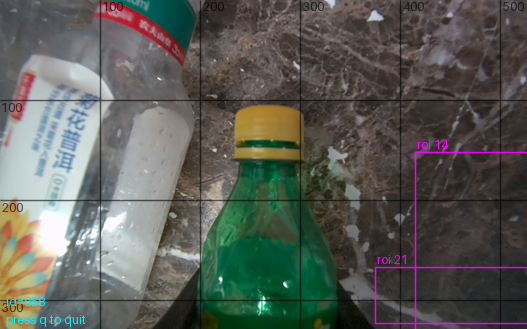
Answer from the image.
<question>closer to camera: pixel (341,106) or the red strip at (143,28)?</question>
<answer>The red strip at (143,28) is in front.</answer>
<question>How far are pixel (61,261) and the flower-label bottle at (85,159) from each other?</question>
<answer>My estimate is 3.8 centimeters.</answer>
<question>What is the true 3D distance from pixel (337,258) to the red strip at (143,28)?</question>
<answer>Straight line: 15.1 centimeters.</answer>
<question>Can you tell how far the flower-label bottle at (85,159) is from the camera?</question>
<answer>That's 6.9 centimeters.</answer>
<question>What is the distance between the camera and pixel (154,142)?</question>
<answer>Roughly 8.6 centimeters from the viewpoint.</answer>
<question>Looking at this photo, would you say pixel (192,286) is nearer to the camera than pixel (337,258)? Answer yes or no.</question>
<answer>yes</answer>
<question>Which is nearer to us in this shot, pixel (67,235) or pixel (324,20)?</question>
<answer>Pixel (67,235), I think.</answer>
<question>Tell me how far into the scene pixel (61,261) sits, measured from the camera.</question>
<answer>7.1 centimeters.</answer>
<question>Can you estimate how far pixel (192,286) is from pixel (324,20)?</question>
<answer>Best guess: 15.1 centimeters.</answer>
